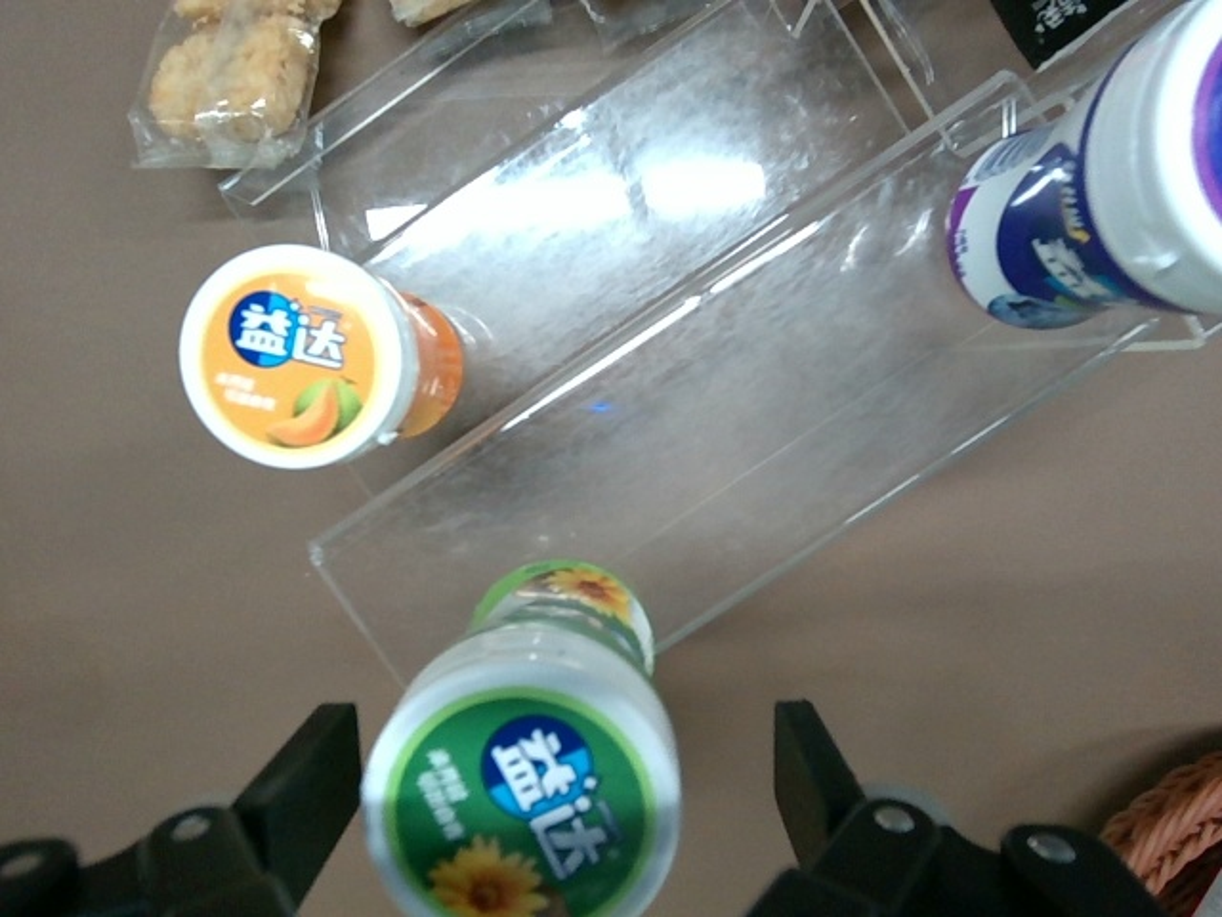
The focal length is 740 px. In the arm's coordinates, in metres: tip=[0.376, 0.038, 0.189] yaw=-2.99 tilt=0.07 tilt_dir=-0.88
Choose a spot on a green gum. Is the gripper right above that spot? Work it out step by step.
Green gum: pixel (522, 784)
Going straight down, the gripper lands at: (573, 712)
Gap right in the picture ≈ -0.005 m
Gap up in the picture ≈ 0.002 m
Picture right, in the arm's axes = (cos(yaw), sin(yaw)) = (cos(-2.99), sin(-2.99)) = (-0.989, -0.151)
Picture up, in the arm's axes = (-sin(yaw), cos(yaw)) = (0.151, -0.989)
Move = gap right × picture right + gap up × picture up = -0.005 × (-0.989, -0.151) + 0.002 × (0.151, -0.989) = (0.005, -0.001) m
Target = tip + move = (0.376, 0.038) + (0.005, -0.001) = (0.381, 0.037) m
Distance to move = √(0.005² + (-0.001)²) = 0.005 m
Lined up (within 0.02 m)? 0.005 < 0.02, so yes
